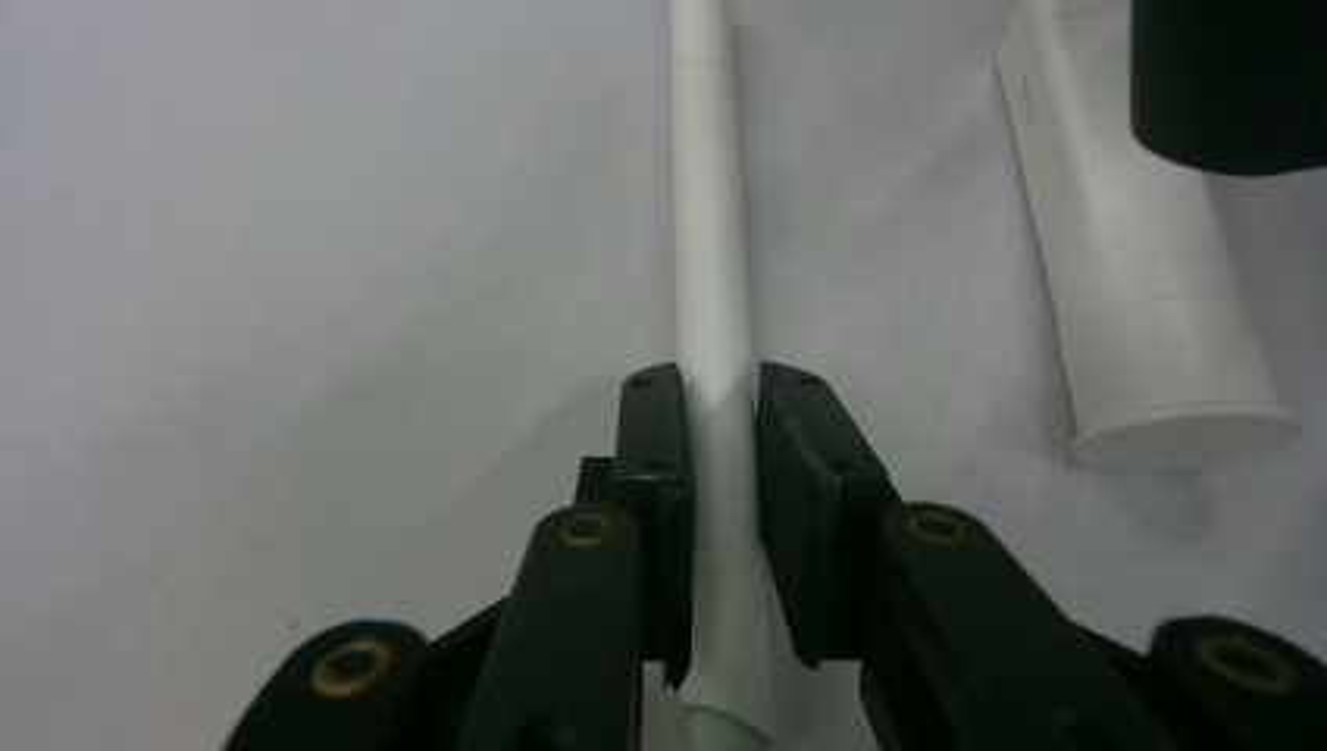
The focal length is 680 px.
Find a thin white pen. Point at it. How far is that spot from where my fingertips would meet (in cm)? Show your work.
Where the fingertips would meet: pixel (721, 421), depth ~ 11.4 cm
Thin white pen: pixel (712, 314), depth ~ 10.2 cm
Ahead = object depth - fingertip depth = 10.2 - 11.4 = -1.2 cm
Right of the fingertips ~ -0.2 cm
Down from the fingertips ~ -1.7 cm
Distance = sqrt(ahead**2 + right**2 + down**2) = sqrt((-1.2)**2 + (-0.2)**2 + (-1.7)**2) = 2.1 cm
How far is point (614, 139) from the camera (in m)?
0.142
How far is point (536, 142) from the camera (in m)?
0.142
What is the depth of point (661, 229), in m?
0.134
